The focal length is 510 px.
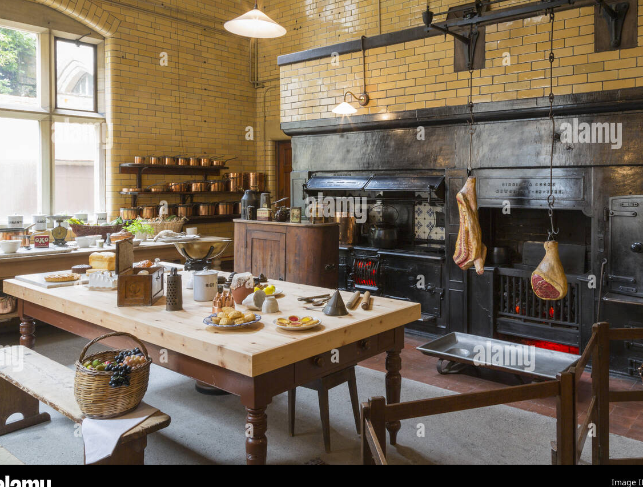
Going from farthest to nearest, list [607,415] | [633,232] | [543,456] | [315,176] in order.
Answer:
[315,176], [633,232], [543,456], [607,415]

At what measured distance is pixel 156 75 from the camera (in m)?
8.29

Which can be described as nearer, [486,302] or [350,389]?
[350,389]

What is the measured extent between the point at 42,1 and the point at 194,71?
2454mm

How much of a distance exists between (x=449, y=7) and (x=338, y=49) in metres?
1.79

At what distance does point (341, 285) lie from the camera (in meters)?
6.34

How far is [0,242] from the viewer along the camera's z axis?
16.9ft

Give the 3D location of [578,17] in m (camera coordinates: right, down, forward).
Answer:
(2.30, -2.01, 4.44)

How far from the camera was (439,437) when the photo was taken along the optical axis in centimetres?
332

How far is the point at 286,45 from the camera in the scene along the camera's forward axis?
9.07 meters

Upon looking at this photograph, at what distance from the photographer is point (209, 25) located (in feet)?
29.4

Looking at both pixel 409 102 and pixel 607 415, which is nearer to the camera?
pixel 607 415

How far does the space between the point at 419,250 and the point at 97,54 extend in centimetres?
582

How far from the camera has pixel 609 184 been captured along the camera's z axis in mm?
4298

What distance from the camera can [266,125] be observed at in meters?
9.75

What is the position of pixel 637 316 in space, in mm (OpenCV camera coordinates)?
(2635, 604, 4181)

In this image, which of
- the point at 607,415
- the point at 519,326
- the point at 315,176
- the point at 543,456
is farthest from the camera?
the point at 315,176

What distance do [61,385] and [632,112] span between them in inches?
184

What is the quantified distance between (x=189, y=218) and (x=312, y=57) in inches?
133

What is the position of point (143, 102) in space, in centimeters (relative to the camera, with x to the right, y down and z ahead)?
(-283, -224, 813)

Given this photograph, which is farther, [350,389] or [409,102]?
[409,102]

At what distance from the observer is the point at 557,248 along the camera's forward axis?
4.47 m

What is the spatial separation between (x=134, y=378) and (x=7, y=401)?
1670 millimetres
